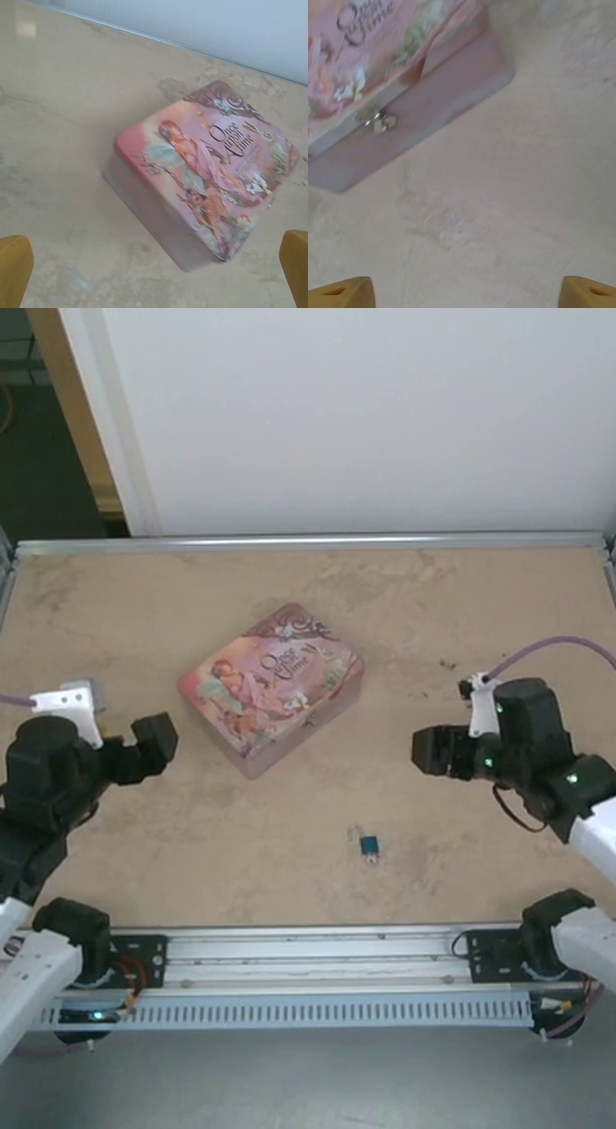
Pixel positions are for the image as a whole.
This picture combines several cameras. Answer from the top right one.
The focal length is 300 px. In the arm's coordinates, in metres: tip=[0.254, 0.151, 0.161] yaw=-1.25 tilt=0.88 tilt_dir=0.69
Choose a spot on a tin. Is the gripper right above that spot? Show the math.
Tin: pixel (368, 99)
Where the gripper would land: (550, 288)
Offset right in the image ≈ -0.114 m
Offset up in the image ≈ 0.141 m
Image right, in the arm's axes = (cos(yaw), sin(yaw)) = (cos(-1.25), sin(-1.25)) = (0.315, -0.949)
Image up, in the arm's axes = (-sin(yaw), cos(yaw)) = (0.949, 0.315)
Move = offset right × image right + offset up × image up = -0.114 × (0.315, -0.949) + 0.141 × (0.949, 0.315) = (0.098, 0.153) m
Target = tip + move = (0.254, 0.151) + (0.098, 0.153) = (0.352, 0.304) m
Length of the move = √(0.098² + 0.153²) = 0.182 m
Lined up (within 0.02 m)? 0.182 ≥ 0.02, so no
